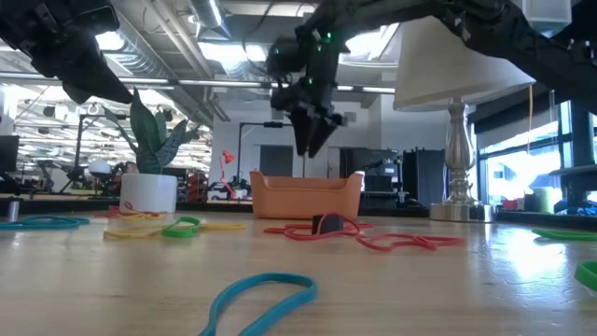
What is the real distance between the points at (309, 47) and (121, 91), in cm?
33.6
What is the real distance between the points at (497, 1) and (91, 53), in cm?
52.7
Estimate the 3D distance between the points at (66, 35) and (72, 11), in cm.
4.1
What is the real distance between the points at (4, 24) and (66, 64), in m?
0.065
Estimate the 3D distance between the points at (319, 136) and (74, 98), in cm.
38.1
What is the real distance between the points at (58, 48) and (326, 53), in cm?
38.1
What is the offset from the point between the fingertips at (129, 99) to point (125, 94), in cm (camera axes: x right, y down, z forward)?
-0.1, -0.4, -0.6
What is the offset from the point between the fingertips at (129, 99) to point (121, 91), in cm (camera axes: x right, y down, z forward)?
-0.4, -0.8, -0.8
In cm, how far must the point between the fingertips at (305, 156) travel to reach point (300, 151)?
2.4
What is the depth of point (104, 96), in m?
0.357
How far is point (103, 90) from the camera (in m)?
0.342
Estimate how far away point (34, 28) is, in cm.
29.3
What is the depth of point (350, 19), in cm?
52.5
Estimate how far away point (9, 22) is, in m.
0.255
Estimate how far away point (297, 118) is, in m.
0.532
